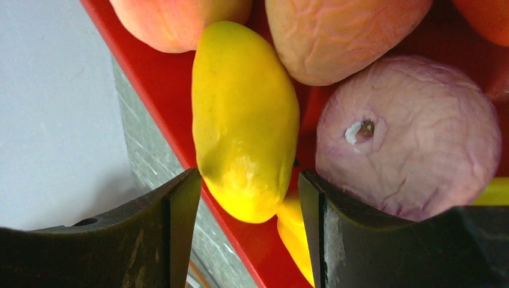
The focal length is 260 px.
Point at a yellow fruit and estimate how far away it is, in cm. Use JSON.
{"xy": [245, 119], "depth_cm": 11.4}
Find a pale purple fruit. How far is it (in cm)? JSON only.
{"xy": [409, 138], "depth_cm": 9.2}
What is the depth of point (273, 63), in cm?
11.4
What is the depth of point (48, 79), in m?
0.33
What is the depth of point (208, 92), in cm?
11.7
